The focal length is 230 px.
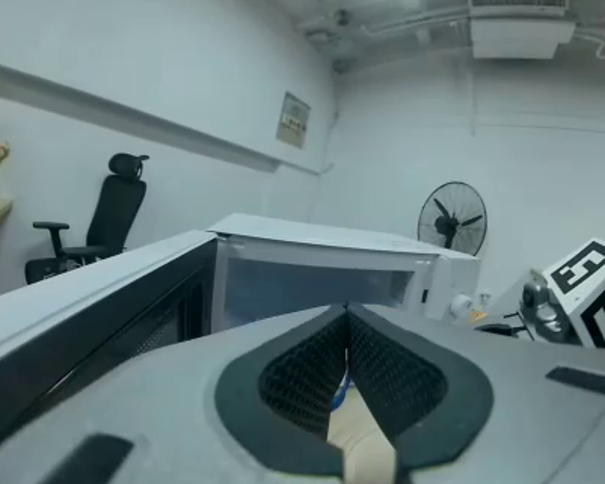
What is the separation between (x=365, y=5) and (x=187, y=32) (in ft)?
5.448

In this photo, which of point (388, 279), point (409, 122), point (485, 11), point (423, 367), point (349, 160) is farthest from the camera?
point (349, 160)

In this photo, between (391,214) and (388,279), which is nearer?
(388,279)

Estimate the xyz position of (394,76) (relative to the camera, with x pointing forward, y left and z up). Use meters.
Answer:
(2.134, -1.086, 1.989)

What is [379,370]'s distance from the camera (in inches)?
3.48

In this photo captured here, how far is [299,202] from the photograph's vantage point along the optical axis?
280.1cm

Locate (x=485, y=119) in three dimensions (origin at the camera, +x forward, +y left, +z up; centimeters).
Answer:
(158.3, -178.4, 113.6)

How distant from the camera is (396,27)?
62.20 inches

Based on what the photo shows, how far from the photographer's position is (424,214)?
1.774m

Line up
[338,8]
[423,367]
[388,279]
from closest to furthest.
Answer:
[423,367], [388,279], [338,8]

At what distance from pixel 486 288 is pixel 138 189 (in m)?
2.798

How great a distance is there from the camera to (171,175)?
165.6 centimetres

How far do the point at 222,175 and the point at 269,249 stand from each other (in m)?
1.923

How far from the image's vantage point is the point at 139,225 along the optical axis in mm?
1584

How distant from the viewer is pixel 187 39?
1.243 m

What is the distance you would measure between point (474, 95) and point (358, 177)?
1.595 meters

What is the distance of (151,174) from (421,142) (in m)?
2.516

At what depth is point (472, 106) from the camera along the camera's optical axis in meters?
1.632

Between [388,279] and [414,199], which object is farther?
[414,199]

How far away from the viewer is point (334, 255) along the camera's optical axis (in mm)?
305

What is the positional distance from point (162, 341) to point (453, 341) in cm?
21.5

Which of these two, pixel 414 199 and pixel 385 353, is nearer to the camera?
pixel 385 353

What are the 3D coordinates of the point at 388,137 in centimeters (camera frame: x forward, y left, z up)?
(226.8, -96.7, 116.5)
